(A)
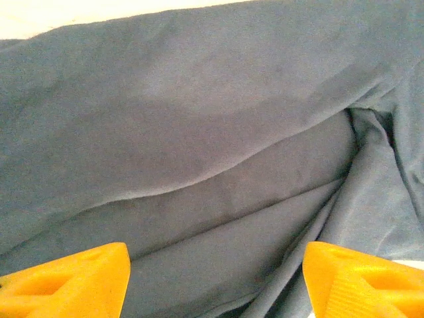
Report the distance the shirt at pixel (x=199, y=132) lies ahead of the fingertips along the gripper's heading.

10.3 cm.

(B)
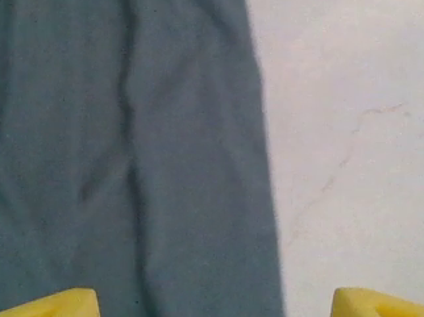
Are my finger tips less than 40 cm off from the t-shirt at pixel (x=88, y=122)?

Yes.

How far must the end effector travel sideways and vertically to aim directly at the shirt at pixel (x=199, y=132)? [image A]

Correction is 1.2 cm left and 0.9 cm up.

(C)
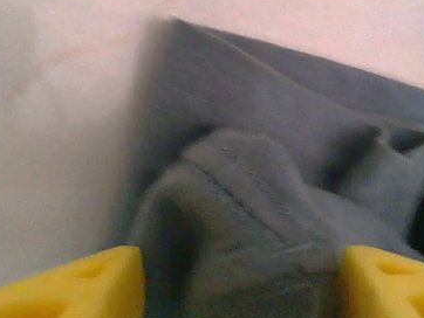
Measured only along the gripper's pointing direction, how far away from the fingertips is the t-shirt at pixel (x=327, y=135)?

Roughly 5.3 cm ahead of the tips.

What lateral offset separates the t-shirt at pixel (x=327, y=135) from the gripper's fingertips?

My estimate is 2.7 cm right.

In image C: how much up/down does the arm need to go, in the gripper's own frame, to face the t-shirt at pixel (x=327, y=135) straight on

Nudge it 0.1 cm up.

